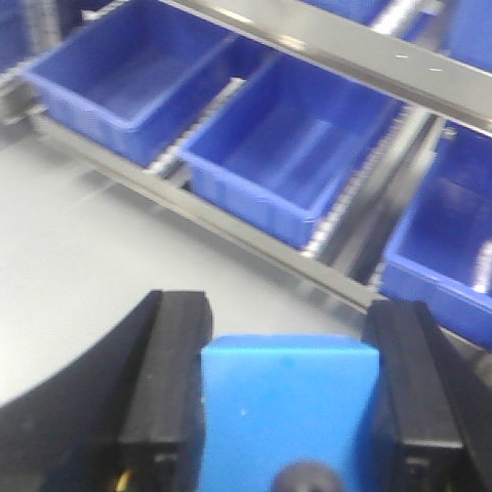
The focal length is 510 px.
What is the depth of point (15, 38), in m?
1.404
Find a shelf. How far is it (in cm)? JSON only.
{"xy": [418, 72], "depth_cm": 78.3}
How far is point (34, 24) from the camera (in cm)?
128.1
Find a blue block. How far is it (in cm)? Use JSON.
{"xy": [290, 411], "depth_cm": 10.0}
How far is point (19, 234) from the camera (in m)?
1.291
